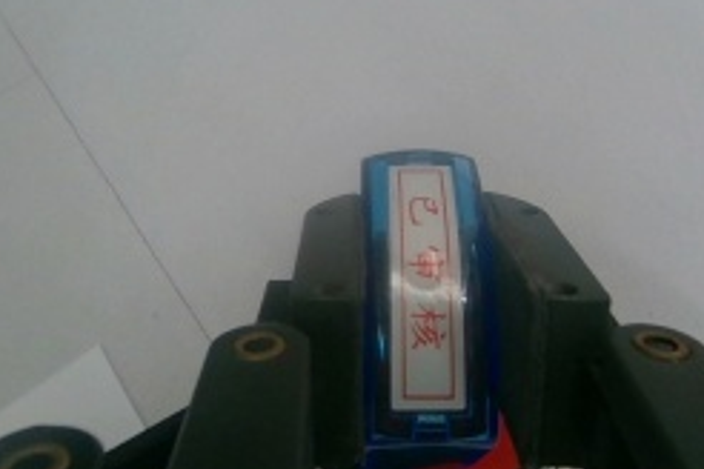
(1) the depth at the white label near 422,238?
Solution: 9.0 centimeters
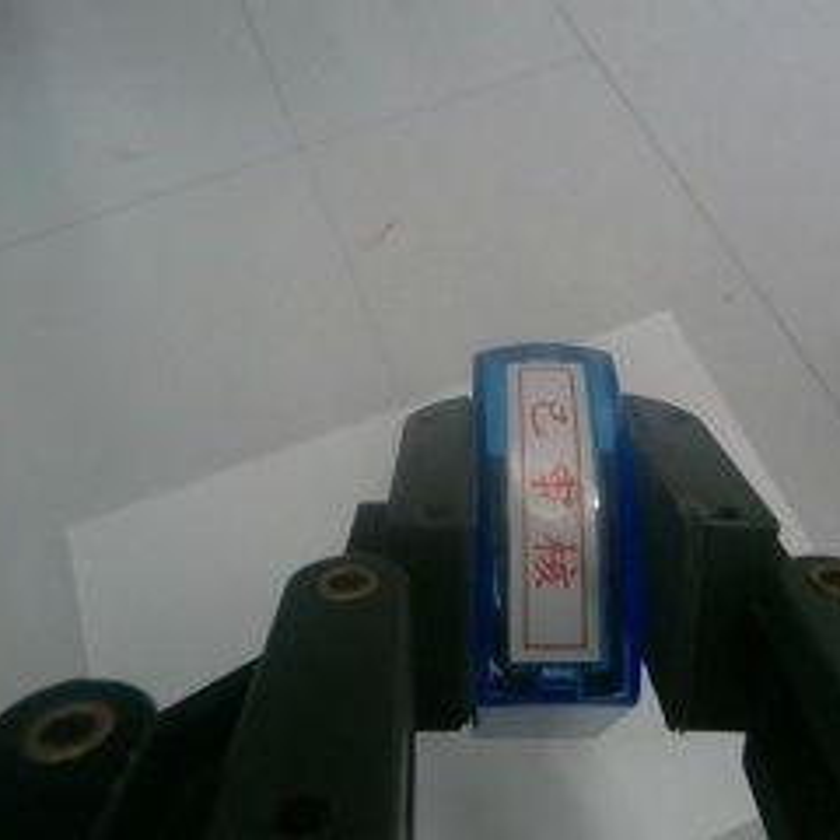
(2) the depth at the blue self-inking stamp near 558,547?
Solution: 8.4 centimeters
